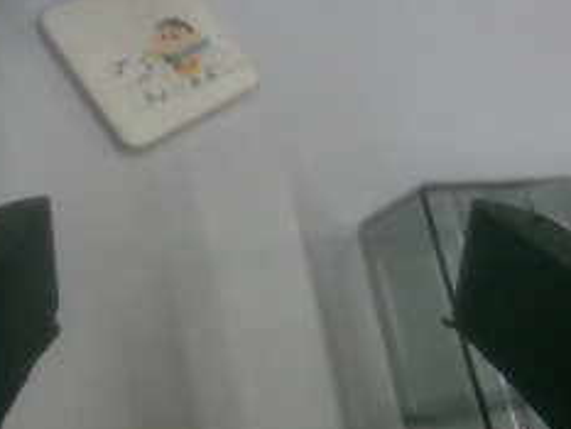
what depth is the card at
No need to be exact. 18 cm or so.
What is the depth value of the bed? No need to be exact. The camera can't see the bed from here.
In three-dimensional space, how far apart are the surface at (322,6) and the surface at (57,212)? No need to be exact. Best guess: 14 cm.
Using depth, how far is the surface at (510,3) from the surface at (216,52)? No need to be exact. About 16 cm, straight-line.
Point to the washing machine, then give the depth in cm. There isn't a washing machine in this view.
